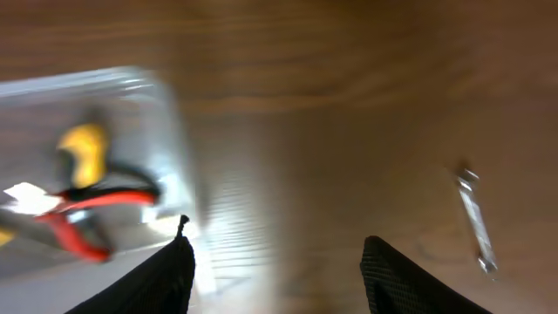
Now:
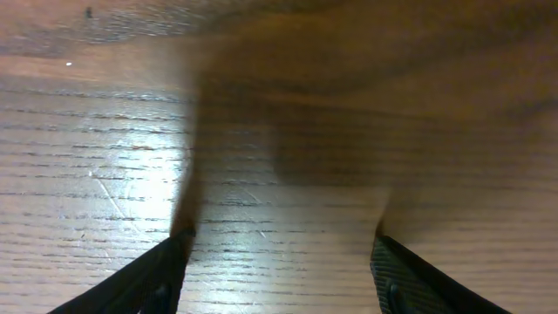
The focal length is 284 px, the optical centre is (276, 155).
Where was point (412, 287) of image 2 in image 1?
on the gripper
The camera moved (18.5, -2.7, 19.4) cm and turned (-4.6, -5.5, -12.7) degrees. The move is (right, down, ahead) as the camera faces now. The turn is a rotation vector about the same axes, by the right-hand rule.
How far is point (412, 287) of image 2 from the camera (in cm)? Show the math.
Same point in image 1: it moves with the camera, so can't triangulate
Depth by eye ≈ 6.8 cm
